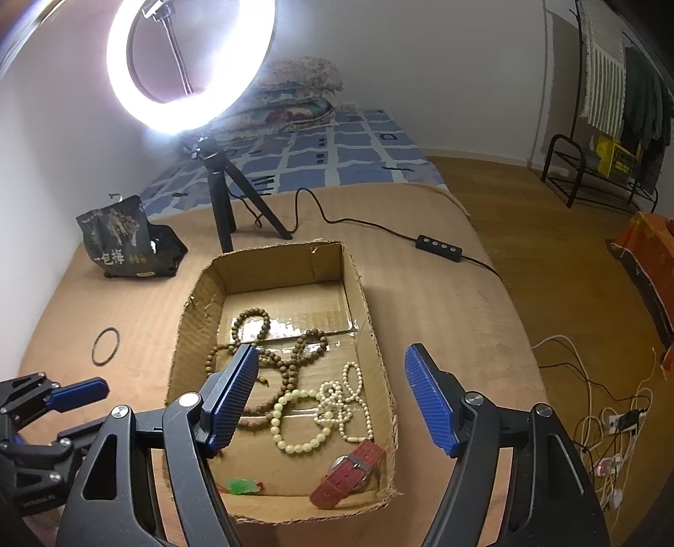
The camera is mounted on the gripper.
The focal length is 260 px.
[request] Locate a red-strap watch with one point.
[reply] <350, 470>
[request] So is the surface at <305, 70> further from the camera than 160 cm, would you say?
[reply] Nope
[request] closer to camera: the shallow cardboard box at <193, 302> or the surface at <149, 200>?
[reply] The shallow cardboard box at <193, 302>
